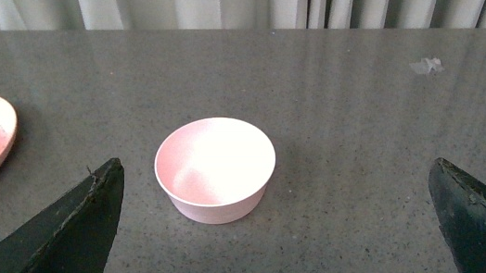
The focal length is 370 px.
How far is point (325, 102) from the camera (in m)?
0.52
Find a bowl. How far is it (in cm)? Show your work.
Position in the image: (216, 170)
Opposite edges: (172, 200), (265, 133)
Size in the image = √((265 - 172)² + (200 - 133)²) = 115 px
True size ≈ 11.8 cm
Depth = focal length · true size / size in the image = 370 · 11.8 / 115 = 38.0 cm
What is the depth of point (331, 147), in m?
0.44
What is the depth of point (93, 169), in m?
0.41
